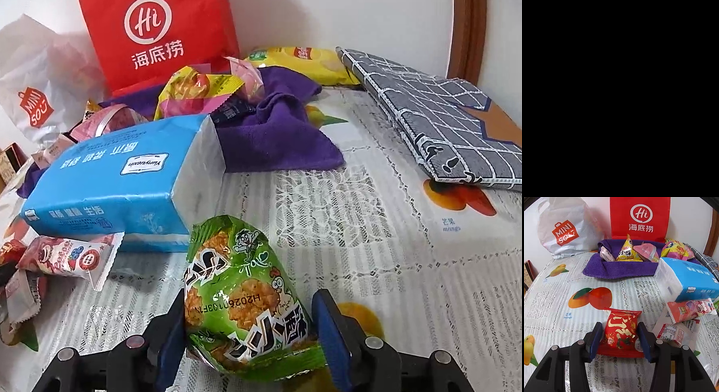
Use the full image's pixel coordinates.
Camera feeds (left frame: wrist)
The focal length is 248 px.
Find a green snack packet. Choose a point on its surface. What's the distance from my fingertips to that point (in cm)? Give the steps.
Where the fingertips would meet: pixel (256, 299), depth ≈ 12.9 cm
Green snack packet: pixel (247, 303), depth ≈ 9.0 cm
Ahead = object depth - fingertip depth = 9.0 - 12.9 = -3.9 cm
Right of the fingertips ≈ -0.4 cm
Down from the fingertips ≈ -0.9 cm
Total distance = √(ahead² + right² + down²) = √((-3.9)² + (-0.4)² + (-0.9)²) = 4.0 cm
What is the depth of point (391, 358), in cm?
6.4
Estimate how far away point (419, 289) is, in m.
0.114
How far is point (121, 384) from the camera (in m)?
0.053
